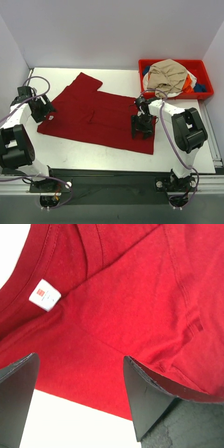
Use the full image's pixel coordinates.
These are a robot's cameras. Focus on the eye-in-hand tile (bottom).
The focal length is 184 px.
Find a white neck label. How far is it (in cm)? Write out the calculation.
Pixel: (45, 295)
Edges: (35, 288), (56, 303)
Size in the image = √((56 − 35)² + (303 − 288)²) = 26 px
Real size ≈ 2.6 cm
Depth = focal length × real size ÷ size in the image = 184 × 2.6 ÷ 26 = 18.4 cm
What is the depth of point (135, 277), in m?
0.221
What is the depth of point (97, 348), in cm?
24.4
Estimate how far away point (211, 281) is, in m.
0.273
